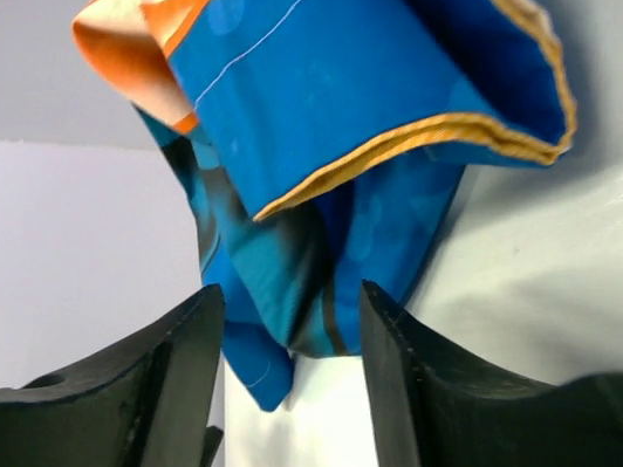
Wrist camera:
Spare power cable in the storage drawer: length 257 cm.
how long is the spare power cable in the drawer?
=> The spare power cable is 257 cm long.
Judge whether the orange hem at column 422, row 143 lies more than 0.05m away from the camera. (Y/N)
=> Y.
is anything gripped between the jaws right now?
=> No, the jaws are open and don't appear to be gripping anything.
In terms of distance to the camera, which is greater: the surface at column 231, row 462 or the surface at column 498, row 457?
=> surface at column 231, row 462
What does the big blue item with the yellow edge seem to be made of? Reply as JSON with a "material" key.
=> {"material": "fabric"}
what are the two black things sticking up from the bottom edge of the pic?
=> They're the two fingers of the gripper.
